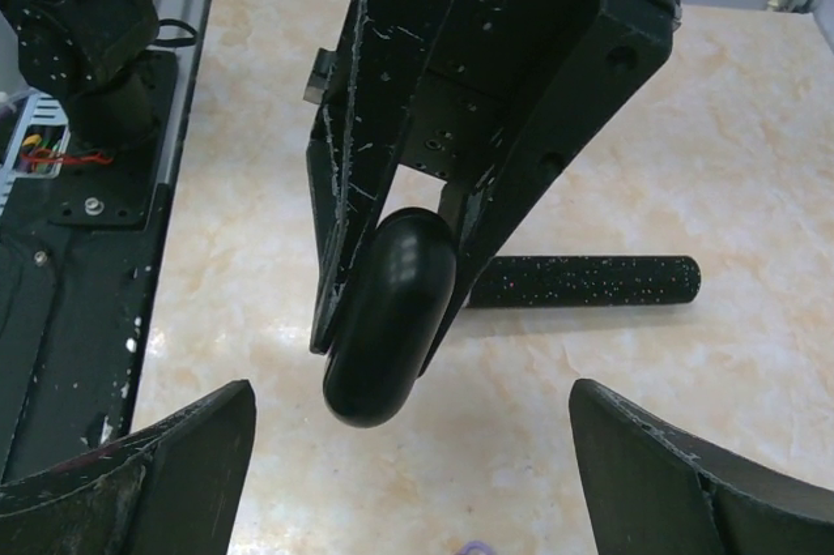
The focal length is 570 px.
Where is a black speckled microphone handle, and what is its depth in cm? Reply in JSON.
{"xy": [522, 281], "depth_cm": 41.7}
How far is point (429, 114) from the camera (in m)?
0.183
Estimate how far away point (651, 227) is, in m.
0.499
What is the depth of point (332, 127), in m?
0.179
